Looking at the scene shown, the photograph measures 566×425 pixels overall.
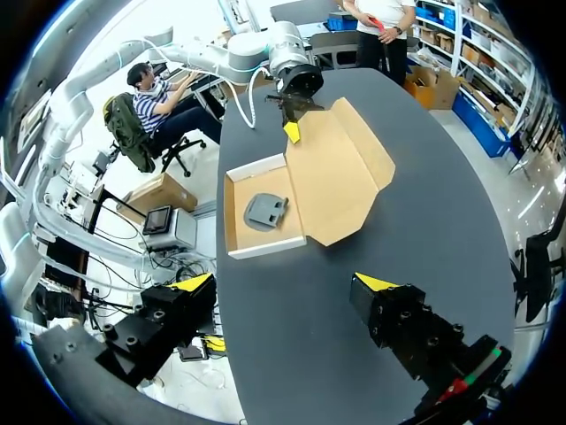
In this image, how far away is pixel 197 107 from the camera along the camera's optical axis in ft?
3.988

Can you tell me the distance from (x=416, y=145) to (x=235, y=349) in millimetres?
618

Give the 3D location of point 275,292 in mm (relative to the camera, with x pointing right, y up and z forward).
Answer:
(-17, -141, 310)

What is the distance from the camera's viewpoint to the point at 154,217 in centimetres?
105.3

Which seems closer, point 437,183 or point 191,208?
point 437,183

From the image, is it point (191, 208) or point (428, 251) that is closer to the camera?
point (428, 251)

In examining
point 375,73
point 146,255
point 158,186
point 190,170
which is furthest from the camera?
point 190,170

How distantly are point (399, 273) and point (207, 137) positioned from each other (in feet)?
7.098

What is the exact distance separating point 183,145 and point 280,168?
1.791 metres

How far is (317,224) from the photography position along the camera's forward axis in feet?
0.970

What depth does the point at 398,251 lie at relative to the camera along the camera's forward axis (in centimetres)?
28.8

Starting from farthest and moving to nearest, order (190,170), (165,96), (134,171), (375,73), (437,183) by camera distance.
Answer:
(134,171) → (190,170) → (165,96) → (375,73) → (437,183)

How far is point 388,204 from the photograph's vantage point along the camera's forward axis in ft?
1.081

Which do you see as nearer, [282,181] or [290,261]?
[290,261]

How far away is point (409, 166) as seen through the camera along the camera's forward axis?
0.353 metres

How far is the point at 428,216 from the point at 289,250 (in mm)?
292

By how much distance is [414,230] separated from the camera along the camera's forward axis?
294mm

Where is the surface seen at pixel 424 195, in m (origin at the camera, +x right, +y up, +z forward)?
(0.299, 0.038, 0.316)

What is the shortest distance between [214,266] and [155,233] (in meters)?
0.470

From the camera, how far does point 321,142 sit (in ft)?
0.969

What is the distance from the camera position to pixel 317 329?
0.869ft

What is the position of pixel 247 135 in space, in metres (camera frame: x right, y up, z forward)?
(-0.114, 0.234, 0.517)

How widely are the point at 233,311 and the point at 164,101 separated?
5.873 ft
